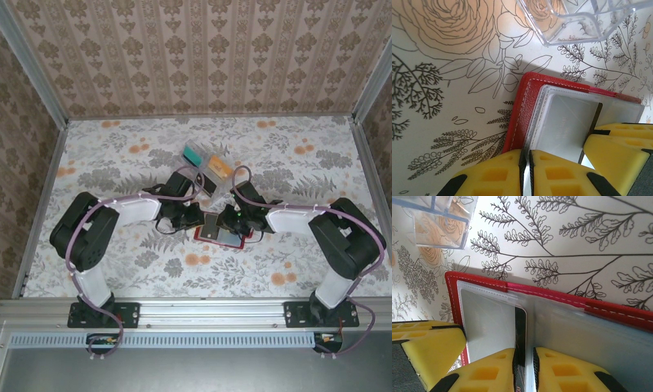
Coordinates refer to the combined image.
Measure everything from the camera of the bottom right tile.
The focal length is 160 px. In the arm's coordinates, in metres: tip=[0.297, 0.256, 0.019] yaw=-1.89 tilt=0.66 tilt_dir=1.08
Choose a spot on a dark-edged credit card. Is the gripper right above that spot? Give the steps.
Dark-edged credit card: pixel (520, 330)
Going straight down, the gripper lands at: (525, 354)
Error right in the image: about -0.003 m
Error up in the image: about 0.016 m
Image right, in the arm's axes = (cos(yaw), sin(yaw)) = (cos(-1.89), sin(-1.89)) = (-0.314, -0.949)
Image up, in the arm's axes = (-sin(yaw), cos(yaw)) = (0.949, -0.314)
Move = error right * image right + error up * image up = -0.003 * (-0.314, -0.949) + 0.016 * (0.949, -0.314) = (0.016, -0.002) m
New position = tip + move = (0.297, 0.256) + (0.016, -0.002) = (0.313, 0.254) m
Length of the move = sqrt(0.016^2 + (-0.002)^2) = 0.016 m
Lined up (within 0.02 m)? 0.016 < 0.02, so yes
